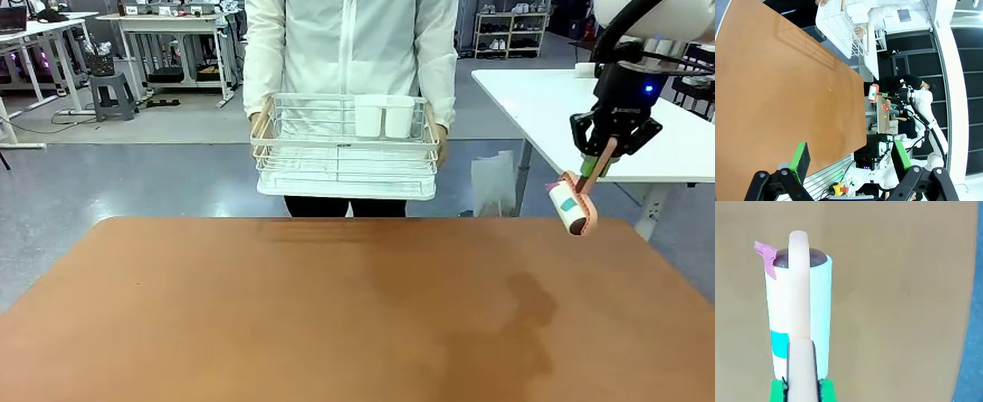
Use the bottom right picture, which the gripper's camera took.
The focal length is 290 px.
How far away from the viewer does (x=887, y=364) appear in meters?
0.375

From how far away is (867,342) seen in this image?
366mm

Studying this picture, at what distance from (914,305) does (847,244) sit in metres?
0.113

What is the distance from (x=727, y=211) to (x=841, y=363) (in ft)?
0.785

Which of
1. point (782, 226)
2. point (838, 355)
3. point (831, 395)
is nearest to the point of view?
point (831, 395)

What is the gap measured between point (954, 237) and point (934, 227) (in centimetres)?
3.0

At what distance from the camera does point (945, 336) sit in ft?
1.233

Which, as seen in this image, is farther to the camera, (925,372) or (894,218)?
(925,372)

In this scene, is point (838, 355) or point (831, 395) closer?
point (831, 395)

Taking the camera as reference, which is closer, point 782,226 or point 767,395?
point 782,226

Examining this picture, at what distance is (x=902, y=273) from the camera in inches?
13.92

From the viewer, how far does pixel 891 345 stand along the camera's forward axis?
1.215 ft

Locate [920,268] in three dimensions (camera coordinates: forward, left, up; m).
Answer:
(0.354, -0.090, 0.042)

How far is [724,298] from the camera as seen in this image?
0.337 metres

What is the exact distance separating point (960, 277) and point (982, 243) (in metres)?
0.911

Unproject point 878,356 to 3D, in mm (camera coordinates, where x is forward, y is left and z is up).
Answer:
(372, -40, -71)

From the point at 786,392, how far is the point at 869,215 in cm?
25.6

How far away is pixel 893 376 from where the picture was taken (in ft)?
1.247

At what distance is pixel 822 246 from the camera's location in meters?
0.337

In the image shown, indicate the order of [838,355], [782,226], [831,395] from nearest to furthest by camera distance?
1. [831,395]
2. [782,226]
3. [838,355]

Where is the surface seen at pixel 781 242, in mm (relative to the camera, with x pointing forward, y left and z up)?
(331, 78, 71)

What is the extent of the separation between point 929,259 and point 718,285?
265 millimetres

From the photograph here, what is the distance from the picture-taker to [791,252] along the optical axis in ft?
0.533
